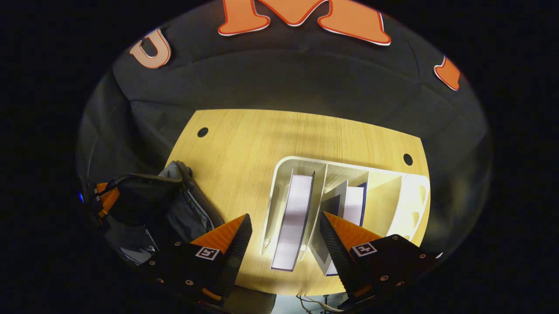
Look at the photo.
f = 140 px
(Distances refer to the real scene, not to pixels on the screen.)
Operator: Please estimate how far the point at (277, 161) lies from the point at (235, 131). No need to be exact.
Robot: Roughly 9 inches
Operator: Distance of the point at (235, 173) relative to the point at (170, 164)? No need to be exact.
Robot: Roughly 11 inches
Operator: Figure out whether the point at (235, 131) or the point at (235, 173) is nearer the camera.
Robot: The point at (235, 173)
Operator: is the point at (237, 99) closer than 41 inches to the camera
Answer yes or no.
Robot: Yes
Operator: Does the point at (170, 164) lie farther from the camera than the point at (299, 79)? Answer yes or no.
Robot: Yes
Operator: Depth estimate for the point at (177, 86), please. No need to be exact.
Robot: Roughly 15 inches
